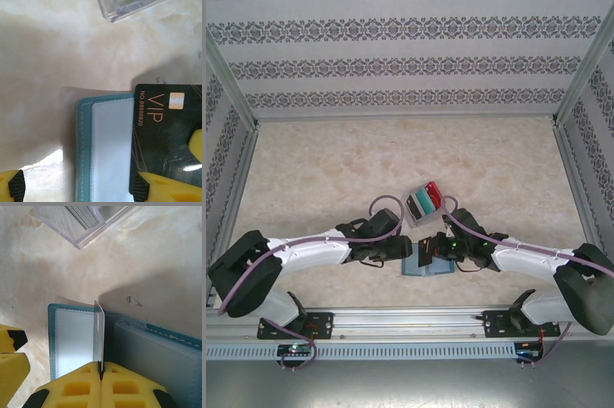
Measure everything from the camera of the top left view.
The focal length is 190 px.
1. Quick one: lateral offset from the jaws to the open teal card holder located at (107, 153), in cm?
right: 1.9 centimeters
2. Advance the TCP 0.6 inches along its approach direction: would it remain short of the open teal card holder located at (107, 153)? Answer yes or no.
yes
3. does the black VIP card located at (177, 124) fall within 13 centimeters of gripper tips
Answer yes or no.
yes
